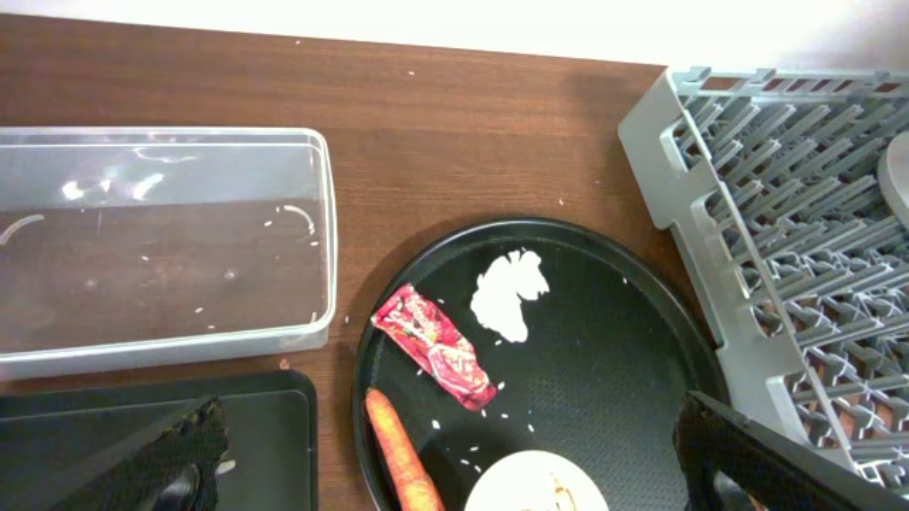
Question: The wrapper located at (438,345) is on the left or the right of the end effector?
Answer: Easy: left.

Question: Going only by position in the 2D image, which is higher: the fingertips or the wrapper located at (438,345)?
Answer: In the 2D image, the wrapper located at (438,345) appears higher than the fingertips.

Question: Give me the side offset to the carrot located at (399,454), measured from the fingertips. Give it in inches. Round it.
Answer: It comes to 2 in left.

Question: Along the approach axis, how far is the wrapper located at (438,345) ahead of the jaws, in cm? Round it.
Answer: Close to 27 cm.

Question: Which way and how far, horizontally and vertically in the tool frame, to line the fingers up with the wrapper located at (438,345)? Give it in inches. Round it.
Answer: It's 1 in left and 7 in down in the gripper's frame.

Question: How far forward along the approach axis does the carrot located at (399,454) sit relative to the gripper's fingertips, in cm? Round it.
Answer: The carrot located at (399,454): 19 cm.

